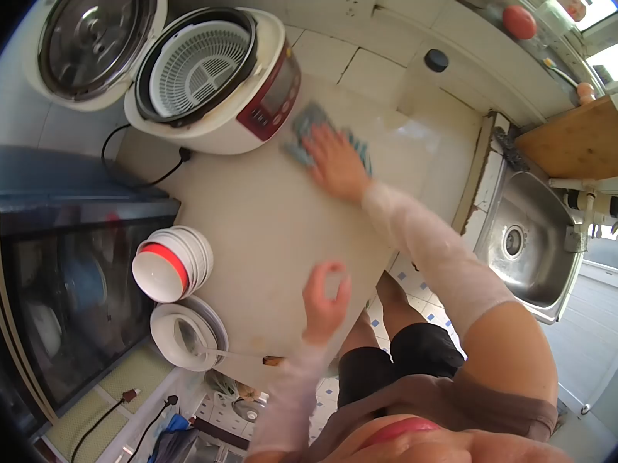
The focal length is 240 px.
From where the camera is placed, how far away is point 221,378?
0.927 meters

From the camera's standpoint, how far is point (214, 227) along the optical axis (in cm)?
51.1

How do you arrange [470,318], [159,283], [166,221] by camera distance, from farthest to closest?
[166,221] > [159,283] > [470,318]

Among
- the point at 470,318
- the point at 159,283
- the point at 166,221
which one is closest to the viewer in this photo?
the point at 470,318

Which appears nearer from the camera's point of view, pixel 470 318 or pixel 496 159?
pixel 470 318

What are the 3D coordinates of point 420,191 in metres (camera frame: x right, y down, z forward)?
(0.244, -0.089, 0.477)

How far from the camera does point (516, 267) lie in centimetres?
56.0

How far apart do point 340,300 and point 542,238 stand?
82.0 centimetres

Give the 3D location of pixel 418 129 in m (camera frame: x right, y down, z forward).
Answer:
(0.241, -0.228, 0.456)

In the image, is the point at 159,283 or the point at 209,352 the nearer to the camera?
the point at 159,283

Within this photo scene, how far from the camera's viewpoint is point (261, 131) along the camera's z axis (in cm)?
36.7

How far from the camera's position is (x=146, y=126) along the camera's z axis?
0.964 ft

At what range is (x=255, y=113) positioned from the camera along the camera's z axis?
0.316 meters

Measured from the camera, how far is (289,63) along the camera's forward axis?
31.8 centimetres

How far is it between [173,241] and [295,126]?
0.332 m

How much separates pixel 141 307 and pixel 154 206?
292 mm

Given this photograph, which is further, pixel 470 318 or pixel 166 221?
pixel 166 221

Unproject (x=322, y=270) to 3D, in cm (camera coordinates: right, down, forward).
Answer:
(2.0, 5.7, 34.1)

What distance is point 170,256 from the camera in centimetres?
35.7

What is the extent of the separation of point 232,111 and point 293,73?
0.469 ft

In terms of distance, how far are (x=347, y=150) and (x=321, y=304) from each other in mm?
292

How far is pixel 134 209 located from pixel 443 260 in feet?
1.660

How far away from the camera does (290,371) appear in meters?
0.351
